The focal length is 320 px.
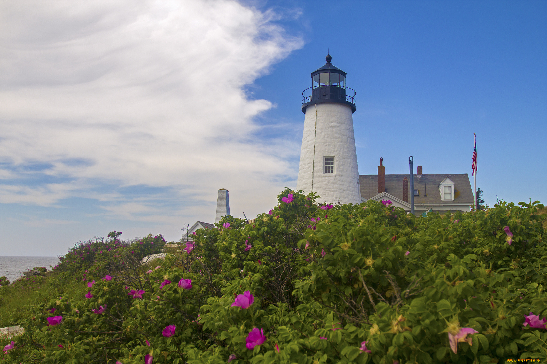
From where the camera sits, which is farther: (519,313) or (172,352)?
(172,352)

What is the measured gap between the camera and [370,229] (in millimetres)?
2742

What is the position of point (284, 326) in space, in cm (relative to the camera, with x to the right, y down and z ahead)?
(9, 112, 245)

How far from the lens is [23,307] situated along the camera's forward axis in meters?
10.1

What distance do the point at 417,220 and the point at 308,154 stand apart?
1116cm

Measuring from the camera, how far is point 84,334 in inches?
159

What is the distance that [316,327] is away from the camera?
2.75m

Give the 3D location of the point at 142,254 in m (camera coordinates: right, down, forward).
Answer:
(-5.87, 3.26, 14.17)

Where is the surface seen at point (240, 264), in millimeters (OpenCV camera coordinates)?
(-488, 1208, 4641)

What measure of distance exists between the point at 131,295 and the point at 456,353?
13.8 ft

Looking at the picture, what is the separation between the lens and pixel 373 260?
7.97 ft

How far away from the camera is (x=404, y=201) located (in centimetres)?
2811

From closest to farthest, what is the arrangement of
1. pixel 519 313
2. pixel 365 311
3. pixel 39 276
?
pixel 519 313 < pixel 365 311 < pixel 39 276

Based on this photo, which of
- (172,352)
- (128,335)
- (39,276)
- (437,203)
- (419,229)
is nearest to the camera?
(172,352)

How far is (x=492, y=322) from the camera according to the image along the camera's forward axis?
209 centimetres

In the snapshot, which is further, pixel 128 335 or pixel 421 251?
pixel 128 335

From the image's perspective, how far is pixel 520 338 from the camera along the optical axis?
6.89 ft

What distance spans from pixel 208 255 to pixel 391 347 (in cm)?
422

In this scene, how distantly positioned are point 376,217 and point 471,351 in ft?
10.8

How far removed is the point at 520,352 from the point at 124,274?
519 centimetres

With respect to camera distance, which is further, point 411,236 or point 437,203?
point 437,203

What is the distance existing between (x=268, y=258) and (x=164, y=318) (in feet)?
4.84

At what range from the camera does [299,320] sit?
277cm
